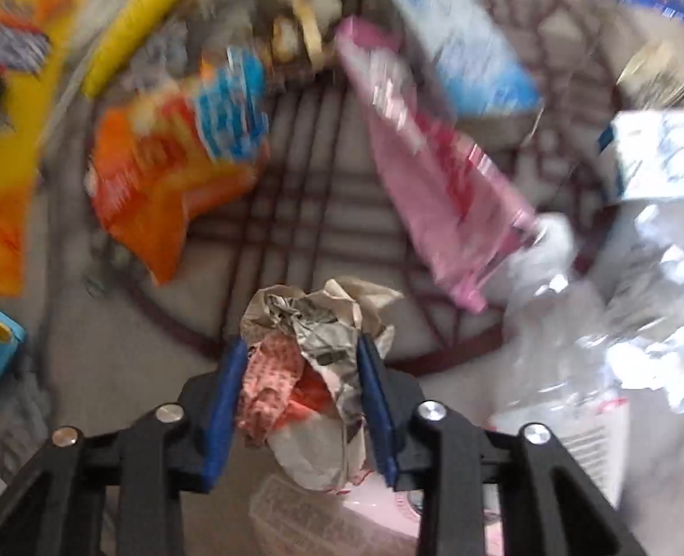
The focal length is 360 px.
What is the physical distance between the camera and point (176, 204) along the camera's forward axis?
0.547ft

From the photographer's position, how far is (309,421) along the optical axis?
0.341 feet

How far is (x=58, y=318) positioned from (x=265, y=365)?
21.0cm

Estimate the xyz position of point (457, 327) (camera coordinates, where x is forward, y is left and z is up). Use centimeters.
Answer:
(16.9, -5.7, -2.5)

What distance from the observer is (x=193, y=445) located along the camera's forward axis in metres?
0.070

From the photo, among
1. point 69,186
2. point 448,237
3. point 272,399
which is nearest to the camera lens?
point 272,399

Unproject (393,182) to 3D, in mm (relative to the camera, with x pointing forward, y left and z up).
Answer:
(173, -26, 47)

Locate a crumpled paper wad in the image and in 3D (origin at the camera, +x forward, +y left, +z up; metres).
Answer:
(315,349), at (0.112, 0.008, -0.023)

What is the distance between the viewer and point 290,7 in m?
0.173

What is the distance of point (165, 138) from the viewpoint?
5.59 inches

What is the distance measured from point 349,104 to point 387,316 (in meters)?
0.126

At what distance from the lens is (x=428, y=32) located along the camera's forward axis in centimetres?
15.9

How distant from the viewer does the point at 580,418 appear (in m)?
0.149

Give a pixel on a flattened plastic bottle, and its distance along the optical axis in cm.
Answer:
(590, 372), 15.3 cm

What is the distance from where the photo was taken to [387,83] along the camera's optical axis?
5.86 inches

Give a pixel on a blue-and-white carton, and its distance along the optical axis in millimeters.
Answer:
(467, 39), 154 millimeters

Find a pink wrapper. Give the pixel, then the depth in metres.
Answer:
(432, 162), 0.157 metres

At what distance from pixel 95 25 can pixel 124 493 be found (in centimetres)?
43.6

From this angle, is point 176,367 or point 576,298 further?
point 176,367

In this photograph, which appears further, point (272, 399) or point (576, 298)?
point (576, 298)

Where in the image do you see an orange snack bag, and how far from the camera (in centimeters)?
(163,173), 15.3 centimeters

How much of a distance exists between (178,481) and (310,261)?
135mm
